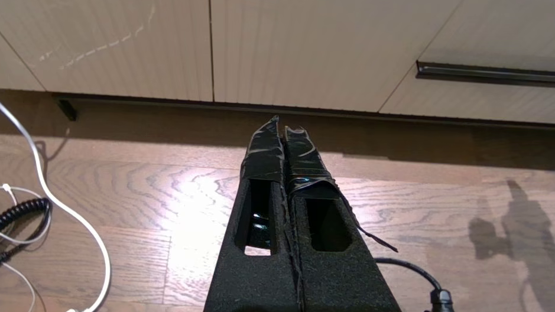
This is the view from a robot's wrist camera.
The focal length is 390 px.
**Question:** closest to cam between the point at <231, 56> and the point at <528, 226>?
**Answer:** point at <231, 56>

**Question:** From where the camera sits, does the point at <171, 207> lie nearer than the point at <32, 45>? Reply YES or NO.
**Answer:** NO

**Question:** Where along the depth axis is the point at <63, 226>, counting from the camera? Give it in millimetres.
**Answer:** 711

**Question:** camera to the point at <490, 36> distance pls
Give it in millimetres.
**Answer:** 539

**Question:** The point at <61, 288> closer than 1000 millimetres to the lens? Reply YES or NO.
**Answer:** YES

